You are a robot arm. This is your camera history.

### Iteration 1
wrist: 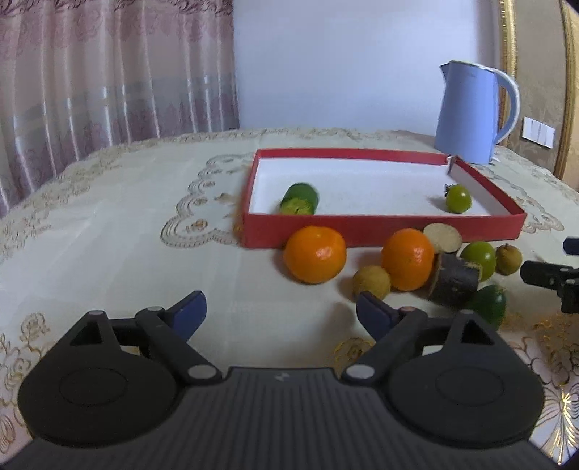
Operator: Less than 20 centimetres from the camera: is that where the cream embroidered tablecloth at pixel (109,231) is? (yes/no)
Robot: no
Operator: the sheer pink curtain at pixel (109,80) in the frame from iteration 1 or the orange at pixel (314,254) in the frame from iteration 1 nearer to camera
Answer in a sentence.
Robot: It looks like the orange is nearer.
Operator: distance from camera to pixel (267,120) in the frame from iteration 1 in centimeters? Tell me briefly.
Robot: 128.3 centimetres.

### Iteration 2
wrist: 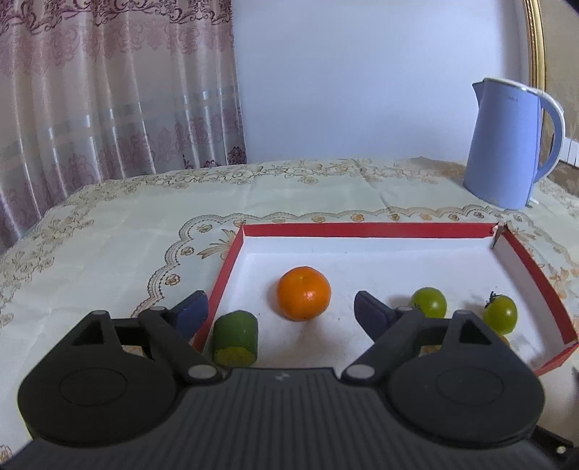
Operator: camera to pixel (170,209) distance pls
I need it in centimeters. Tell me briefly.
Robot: Looks like 40.6 centimetres.
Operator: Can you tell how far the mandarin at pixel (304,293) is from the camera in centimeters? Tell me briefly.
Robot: Roughly 20.0 centimetres from the viewpoint.
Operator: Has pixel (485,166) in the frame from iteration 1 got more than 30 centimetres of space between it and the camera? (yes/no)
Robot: yes
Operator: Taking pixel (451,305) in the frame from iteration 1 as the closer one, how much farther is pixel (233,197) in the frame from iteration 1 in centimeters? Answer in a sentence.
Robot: My estimate is 15.7 centimetres.
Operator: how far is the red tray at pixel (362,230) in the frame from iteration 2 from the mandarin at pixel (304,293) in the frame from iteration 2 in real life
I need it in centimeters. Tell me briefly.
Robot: About 11.3 centimetres.
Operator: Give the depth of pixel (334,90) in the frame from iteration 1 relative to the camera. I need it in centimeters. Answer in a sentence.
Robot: It's about 109.6 centimetres away.
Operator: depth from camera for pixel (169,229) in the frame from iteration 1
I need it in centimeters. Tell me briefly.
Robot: Estimated at 25.9 centimetres.
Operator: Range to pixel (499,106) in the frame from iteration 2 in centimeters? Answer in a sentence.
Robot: I'd say 31.7 centimetres.
